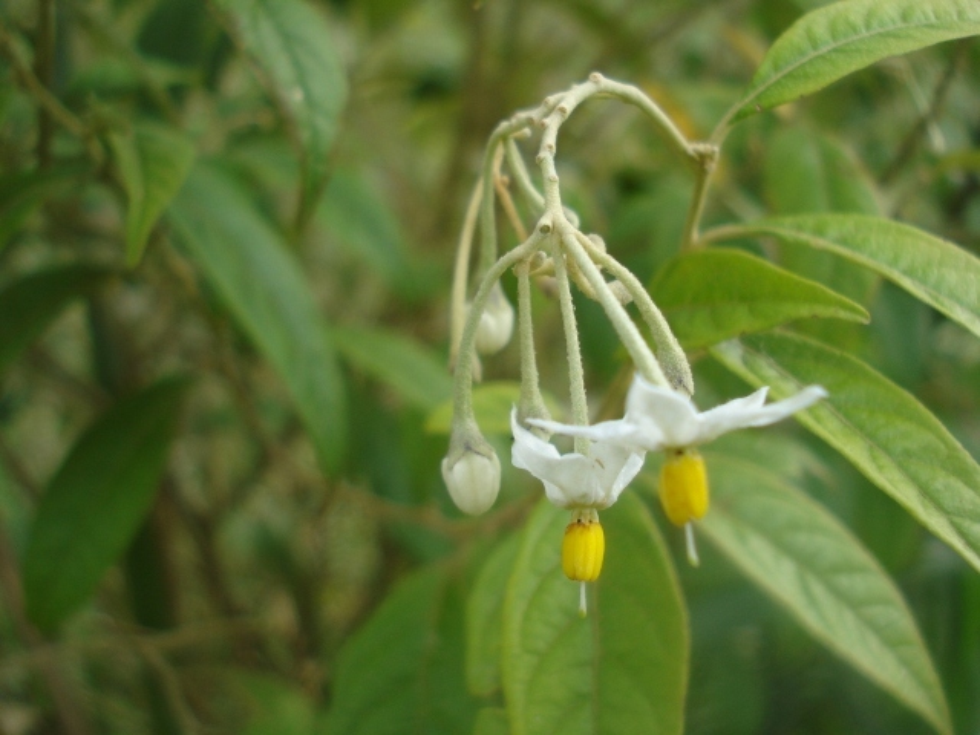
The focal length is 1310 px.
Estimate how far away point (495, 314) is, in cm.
13.3
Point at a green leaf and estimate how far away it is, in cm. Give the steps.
Pixel: (265, 300)
Edges: (192, 172), (339, 466)
Span in the image = √((339 - 192)² + (466 - 172)²) = 329 px
Physical span ≈ 4.3 cm
Depth = focal length × physical span / span in the image = 1310 × 4.3 / 329 = 17.1 cm
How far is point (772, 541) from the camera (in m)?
0.155
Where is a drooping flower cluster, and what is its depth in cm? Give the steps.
Pixel: (617, 290)
Edges: (525, 115), (581, 607)
Span in the image = √((581 - 525)² + (607 - 115)²) = 495 px
Physical span ≈ 4.1 cm
Depth = focal length × physical span / span in the image = 1310 × 4.1 / 495 = 10.9 cm
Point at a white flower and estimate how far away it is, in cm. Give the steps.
Pixel: (682, 418)
Edges: (529, 421), (826, 397)
Span in the image = √((826 - 529)² + (421 - 397)²) = 298 px
Physical span ≈ 2.3 cm
Depth = focal length × physical span / span in the image = 1310 × 2.3 / 298 = 10.1 cm
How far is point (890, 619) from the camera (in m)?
0.141
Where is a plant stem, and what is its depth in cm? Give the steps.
Pixel: (571, 346)
Edges: (556, 239), (585, 454)
Span in the image = √((585 - 556)² + (454 - 239)²) = 217 px
Physical span ≈ 1.7 cm
Depth = focal length × physical span / span in the image = 1310 × 1.7 / 217 = 10.3 cm
